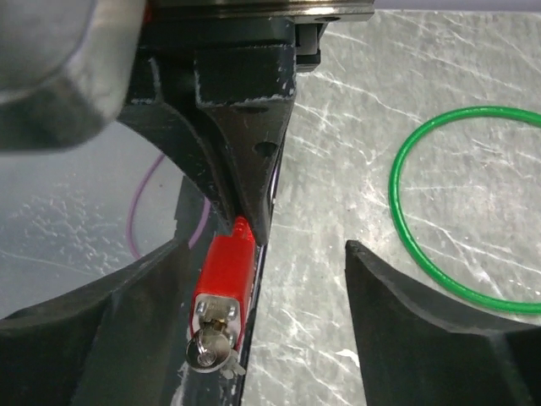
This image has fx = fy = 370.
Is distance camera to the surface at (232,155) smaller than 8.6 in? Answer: Yes
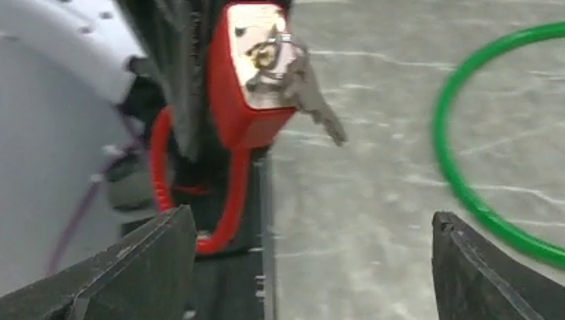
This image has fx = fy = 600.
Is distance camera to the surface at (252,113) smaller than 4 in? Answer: No
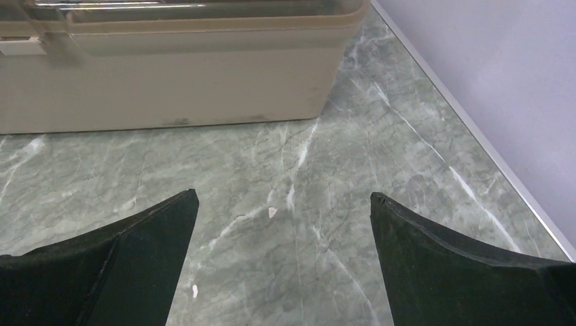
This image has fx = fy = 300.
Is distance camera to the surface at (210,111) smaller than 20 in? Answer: Yes
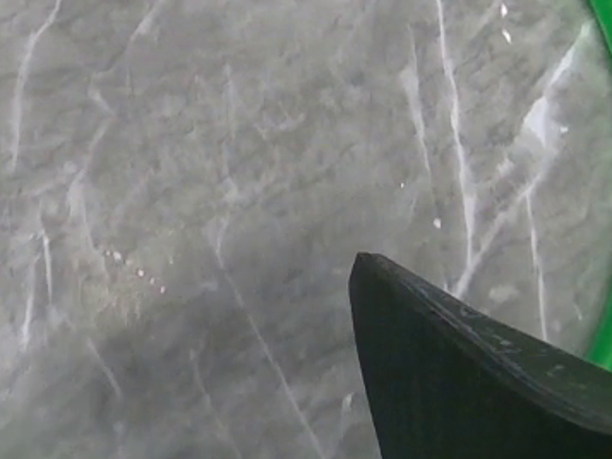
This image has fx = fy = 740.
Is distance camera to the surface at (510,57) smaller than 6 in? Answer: No
